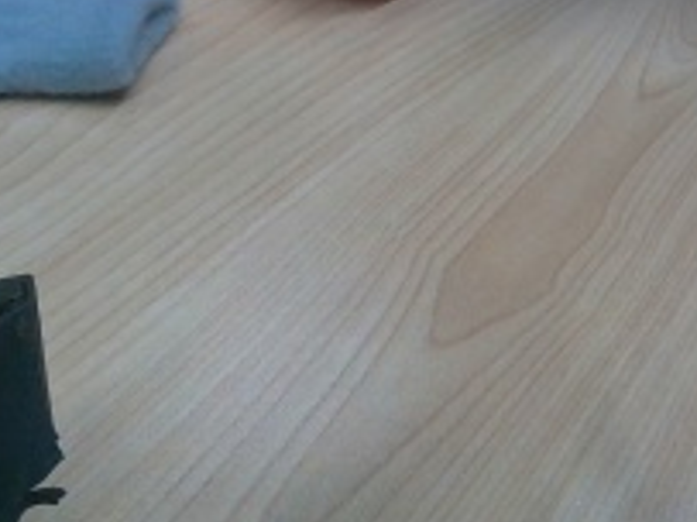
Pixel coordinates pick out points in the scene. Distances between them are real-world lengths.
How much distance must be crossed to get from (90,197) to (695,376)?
0.145m

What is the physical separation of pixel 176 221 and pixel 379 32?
11.4 centimetres

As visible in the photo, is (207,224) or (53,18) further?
(53,18)

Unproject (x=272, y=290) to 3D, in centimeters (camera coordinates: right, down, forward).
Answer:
(-1.7, 0.7, 16.6)

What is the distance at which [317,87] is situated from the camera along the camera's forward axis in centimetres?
22.8

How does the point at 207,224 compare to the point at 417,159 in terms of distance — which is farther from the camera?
the point at 417,159

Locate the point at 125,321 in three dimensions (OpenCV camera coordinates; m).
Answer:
(-0.047, 0.013, 0.156)

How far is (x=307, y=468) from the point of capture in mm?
135

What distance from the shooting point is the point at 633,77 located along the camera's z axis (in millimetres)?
246

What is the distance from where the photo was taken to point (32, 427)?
0.083 meters

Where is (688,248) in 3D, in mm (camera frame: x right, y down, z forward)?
(85, -3, 186)

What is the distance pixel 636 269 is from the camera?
17.9 cm

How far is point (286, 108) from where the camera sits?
0.218 metres

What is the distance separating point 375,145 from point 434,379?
3.17 inches

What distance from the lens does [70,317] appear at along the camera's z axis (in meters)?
0.156

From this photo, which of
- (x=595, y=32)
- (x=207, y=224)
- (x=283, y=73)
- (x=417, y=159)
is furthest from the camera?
(x=595, y=32)

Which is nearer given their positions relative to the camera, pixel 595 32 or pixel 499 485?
pixel 499 485

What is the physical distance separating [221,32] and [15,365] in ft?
0.617

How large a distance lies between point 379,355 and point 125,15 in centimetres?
13.3

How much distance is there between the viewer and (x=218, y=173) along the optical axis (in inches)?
7.64

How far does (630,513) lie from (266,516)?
65 millimetres

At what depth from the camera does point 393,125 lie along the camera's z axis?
0.216m

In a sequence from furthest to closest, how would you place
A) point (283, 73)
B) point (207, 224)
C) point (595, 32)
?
point (595, 32) > point (283, 73) > point (207, 224)
